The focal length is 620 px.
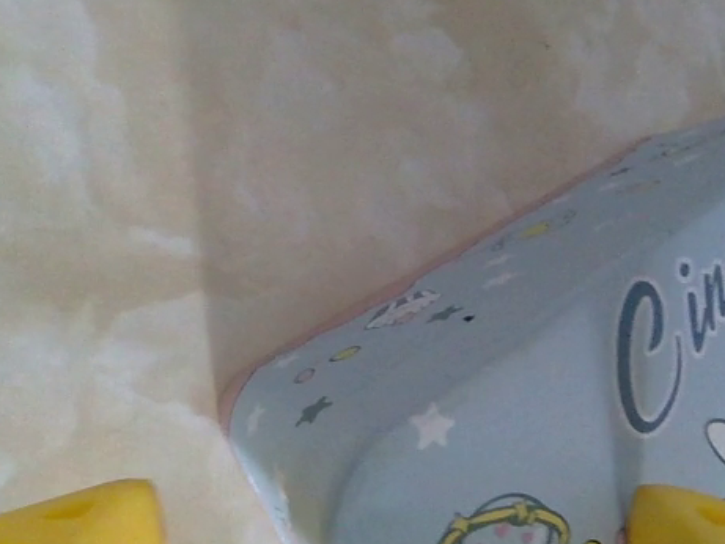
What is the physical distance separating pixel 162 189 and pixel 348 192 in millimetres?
44

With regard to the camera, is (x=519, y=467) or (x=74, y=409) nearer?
(x=519, y=467)

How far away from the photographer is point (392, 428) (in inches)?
3.11

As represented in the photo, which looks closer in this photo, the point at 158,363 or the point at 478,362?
the point at 478,362

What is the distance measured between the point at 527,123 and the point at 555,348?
11.0 centimetres

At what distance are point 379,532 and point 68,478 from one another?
0.271 feet

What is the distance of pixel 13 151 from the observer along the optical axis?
0.13 meters

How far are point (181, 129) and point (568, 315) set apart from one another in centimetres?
9.5

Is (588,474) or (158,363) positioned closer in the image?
(588,474)

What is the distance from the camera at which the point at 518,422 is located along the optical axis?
3.24 inches

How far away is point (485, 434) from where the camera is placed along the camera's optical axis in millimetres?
80

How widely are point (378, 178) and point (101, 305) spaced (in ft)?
0.24

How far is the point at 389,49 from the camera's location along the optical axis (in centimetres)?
16.1

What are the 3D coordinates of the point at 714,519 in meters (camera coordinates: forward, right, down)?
(0.077, 0.046, 0.032)

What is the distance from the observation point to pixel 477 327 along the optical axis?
98 millimetres

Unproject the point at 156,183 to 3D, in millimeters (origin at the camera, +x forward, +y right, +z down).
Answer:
(137, -45, -19)

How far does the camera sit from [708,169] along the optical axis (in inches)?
4.81

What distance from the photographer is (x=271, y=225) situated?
0.15 metres

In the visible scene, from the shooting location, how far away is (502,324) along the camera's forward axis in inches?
3.70

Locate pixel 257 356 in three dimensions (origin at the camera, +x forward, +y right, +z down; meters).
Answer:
(0.145, -0.024, 0.020)
